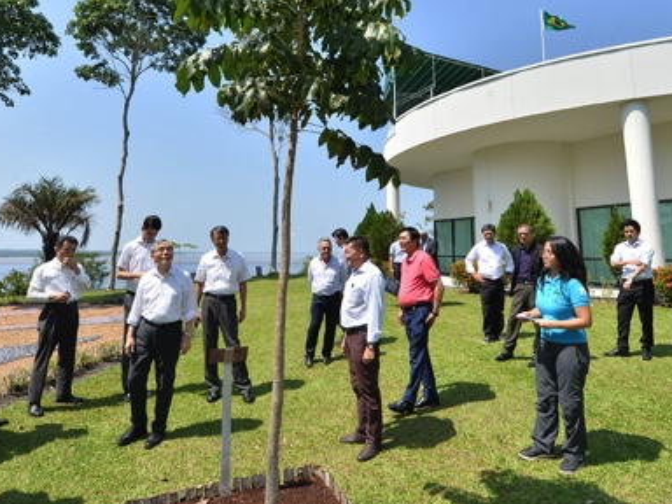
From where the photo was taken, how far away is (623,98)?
1158cm

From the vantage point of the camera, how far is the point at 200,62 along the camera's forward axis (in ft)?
7.50

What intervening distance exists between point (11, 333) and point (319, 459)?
10.1 metres

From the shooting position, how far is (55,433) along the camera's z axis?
4.45 meters

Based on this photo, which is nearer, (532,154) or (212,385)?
(212,385)

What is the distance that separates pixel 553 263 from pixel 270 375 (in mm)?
4056

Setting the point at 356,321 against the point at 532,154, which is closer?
the point at 356,321

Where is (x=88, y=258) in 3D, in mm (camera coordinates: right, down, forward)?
(-13782, 349, 24982)

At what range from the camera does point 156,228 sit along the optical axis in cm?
557

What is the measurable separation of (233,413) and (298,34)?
385 cm

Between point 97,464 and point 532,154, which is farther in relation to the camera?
point 532,154

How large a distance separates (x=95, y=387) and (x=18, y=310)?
1165 cm

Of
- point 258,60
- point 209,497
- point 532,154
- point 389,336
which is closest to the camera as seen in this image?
point 258,60

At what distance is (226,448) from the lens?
126 inches

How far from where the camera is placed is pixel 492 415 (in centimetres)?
461

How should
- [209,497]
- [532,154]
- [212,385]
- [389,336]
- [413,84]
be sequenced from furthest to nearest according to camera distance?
[413,84]
[532,154]
[389,336]
[212,385]
[209,497]

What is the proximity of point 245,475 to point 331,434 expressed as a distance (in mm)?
997

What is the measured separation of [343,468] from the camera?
3.64 metres

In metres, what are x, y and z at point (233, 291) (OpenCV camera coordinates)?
(-1.25, 0.48, 5.53)

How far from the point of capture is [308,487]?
10.9 ft

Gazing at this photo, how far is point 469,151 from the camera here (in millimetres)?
16120

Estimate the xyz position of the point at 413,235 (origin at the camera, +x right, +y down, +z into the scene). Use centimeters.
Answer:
(86, -18, 522)

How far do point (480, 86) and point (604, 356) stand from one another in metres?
9.26
